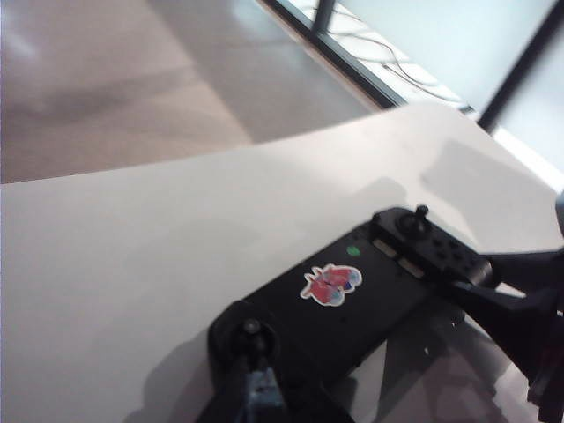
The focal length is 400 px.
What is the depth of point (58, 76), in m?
1.52
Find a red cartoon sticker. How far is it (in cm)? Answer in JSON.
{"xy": [330, 282], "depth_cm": 28.7}
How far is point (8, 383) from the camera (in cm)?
22.6
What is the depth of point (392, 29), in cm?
169.0
